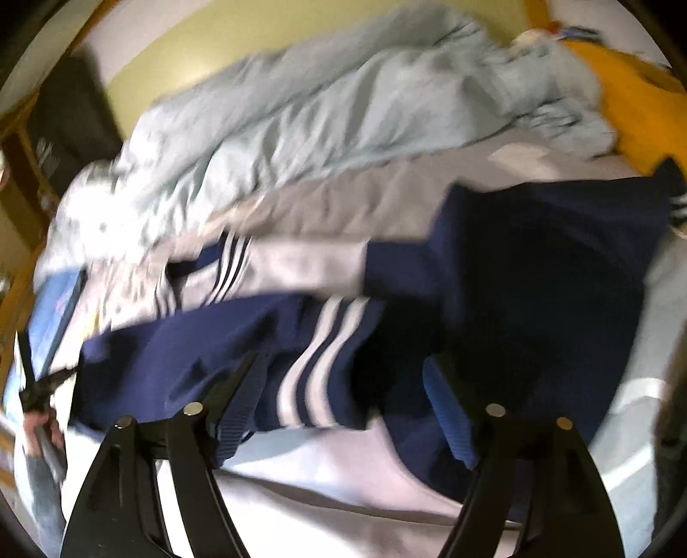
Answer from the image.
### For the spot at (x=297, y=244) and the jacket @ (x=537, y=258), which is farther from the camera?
Farther: the spot at (x=297, y=244)

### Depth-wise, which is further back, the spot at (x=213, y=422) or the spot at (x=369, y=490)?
The farther one is the spot at (x=369, y=490).

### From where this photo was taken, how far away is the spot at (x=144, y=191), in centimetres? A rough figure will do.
Estimated at 40 centimeters.

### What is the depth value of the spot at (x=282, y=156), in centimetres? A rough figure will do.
Depth: 37 centimeters.

